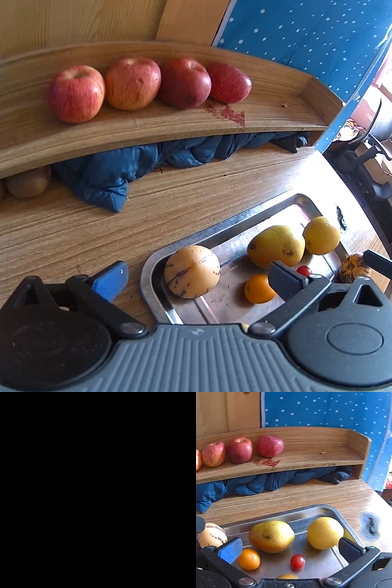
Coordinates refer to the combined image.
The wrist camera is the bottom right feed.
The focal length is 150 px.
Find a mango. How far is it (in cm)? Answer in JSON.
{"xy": [271, 536], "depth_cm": 21.7}
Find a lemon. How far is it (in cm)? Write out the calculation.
Position in the image: (324, 532)
Edges: (315, 548), (334, 518)
Apparent size = √((334 - 315)² + (548 - 518)²) = 36 px
Actual size ≈ 5.8 cm
Depth = focal length · actual size / apparent size = 150 · 5.8 / 36 = 24.2 cm
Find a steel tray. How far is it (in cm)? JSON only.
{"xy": [281, 515], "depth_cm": 29.6}
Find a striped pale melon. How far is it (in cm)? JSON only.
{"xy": [213, 534], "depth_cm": 21.3}
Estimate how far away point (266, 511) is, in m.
0.32
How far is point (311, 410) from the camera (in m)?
0.37
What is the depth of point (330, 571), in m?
0.22
